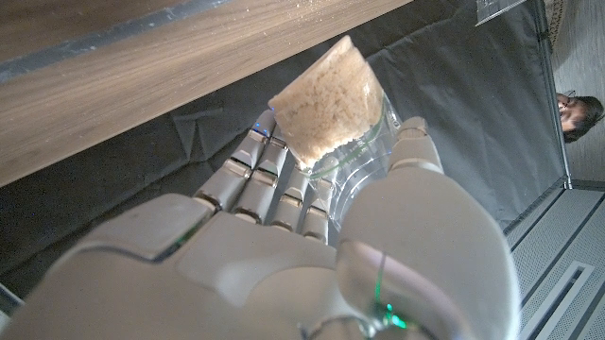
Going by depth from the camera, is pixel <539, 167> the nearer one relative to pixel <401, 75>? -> No
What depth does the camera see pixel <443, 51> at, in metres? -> 0.633
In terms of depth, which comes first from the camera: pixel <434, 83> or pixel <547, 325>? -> pixel <434, 83>
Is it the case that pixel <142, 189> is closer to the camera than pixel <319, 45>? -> Yes
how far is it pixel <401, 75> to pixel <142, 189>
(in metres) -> 0.680
